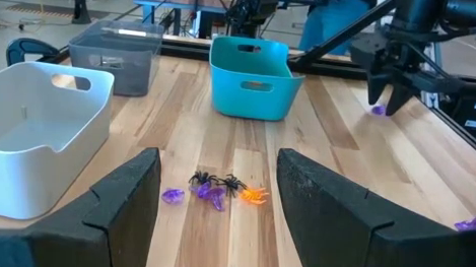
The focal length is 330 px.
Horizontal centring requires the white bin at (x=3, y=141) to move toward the right.
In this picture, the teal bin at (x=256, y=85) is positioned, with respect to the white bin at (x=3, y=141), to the right.
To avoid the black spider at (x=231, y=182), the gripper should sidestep left.
